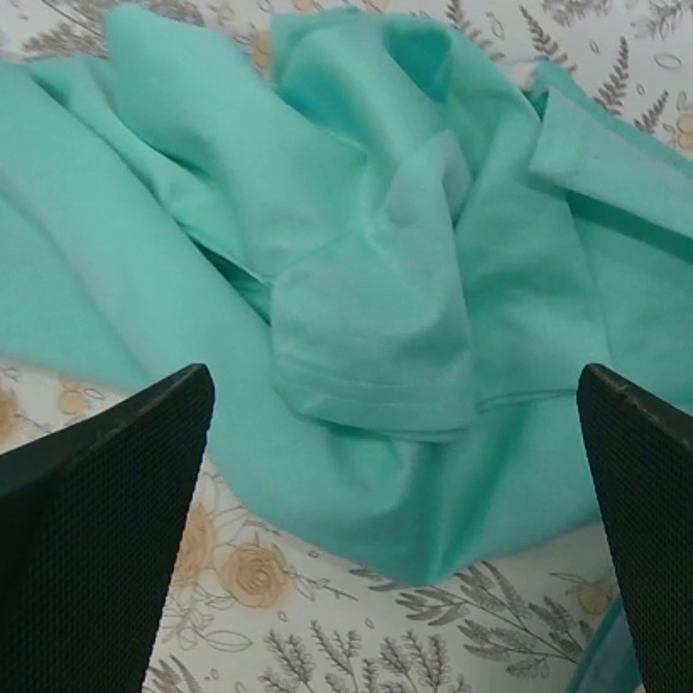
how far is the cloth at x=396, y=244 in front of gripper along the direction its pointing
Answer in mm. 73 millimeters from the fingertips.
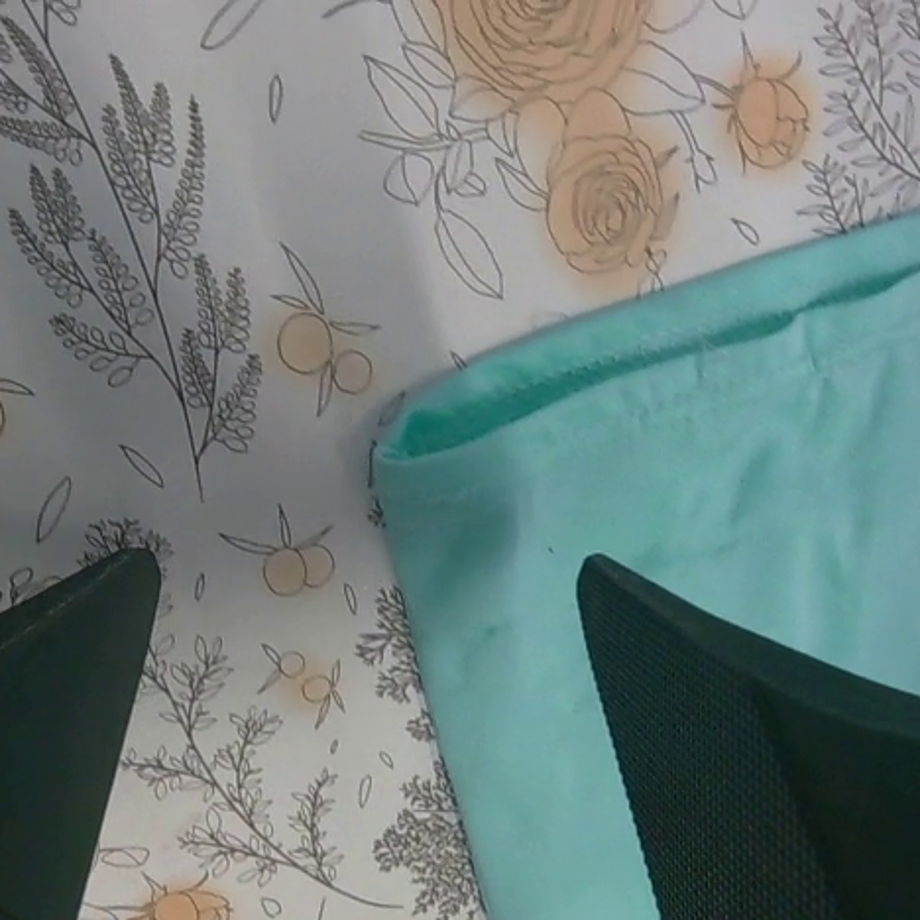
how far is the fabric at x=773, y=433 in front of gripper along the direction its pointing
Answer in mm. 43 millimeters from the fingertips.
